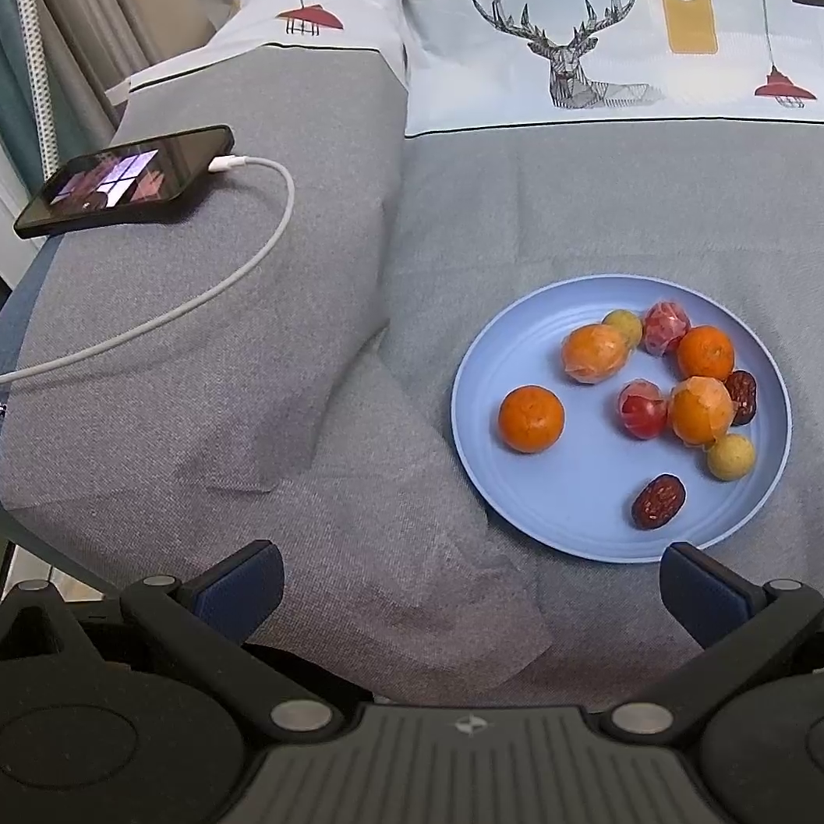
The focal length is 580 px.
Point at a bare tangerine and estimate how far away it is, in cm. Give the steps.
Position in the image: (530, 418)
Edges: (531, 385), (531, 454)
Apparent size = 454 - 385 = 69 px
Real size ≈ 3.8 cm
Distance = focal length · real size / apparent size = 580 · 3.8 / 69 = 31.9 cm
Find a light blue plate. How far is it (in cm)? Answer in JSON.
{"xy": [571, 510], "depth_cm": 31.0}
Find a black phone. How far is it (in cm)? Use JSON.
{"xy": [127, 182], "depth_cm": 27.9}
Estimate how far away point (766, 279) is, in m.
0.388
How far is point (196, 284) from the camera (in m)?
0.255
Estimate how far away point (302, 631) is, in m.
0.215
